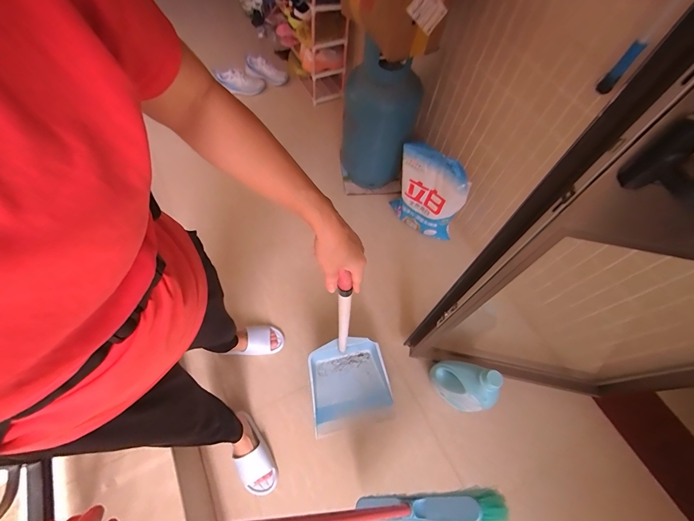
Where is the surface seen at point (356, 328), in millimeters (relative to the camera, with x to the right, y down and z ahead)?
(37, 265, 1210)

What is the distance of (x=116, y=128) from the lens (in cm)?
20.7

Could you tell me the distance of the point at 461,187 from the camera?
1184 mm

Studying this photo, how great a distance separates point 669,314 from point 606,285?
0.153 m

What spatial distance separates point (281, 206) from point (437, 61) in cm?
82.3

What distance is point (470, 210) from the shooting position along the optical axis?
4.860 feet

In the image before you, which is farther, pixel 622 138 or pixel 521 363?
pixel 521 363

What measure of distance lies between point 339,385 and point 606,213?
0.889 meters

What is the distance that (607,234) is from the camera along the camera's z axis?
397mm

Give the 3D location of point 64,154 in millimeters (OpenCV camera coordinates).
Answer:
(-167, -63, 184)

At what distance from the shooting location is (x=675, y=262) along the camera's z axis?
29.96 inches

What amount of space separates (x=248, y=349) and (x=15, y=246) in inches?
40.73

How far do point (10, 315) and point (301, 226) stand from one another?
3.625 ft

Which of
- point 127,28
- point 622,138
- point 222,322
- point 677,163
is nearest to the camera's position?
point 127,28

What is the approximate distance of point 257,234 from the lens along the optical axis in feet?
4.203

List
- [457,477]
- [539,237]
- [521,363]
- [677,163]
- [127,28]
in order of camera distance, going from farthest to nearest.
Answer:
[521,363]
[457,477]
[539,237]
[677,163]
[127,28]

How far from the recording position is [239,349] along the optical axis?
1.120 m

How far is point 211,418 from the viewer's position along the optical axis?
73.7cm

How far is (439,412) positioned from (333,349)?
449 millimetres

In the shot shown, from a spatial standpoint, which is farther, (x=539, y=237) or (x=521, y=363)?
(x=521, y=363)

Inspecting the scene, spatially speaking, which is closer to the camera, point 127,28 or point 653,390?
point 127,28

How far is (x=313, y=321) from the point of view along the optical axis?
1.223 metres

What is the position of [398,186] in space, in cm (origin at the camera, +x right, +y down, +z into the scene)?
(25.6, -37.0, 154.4)
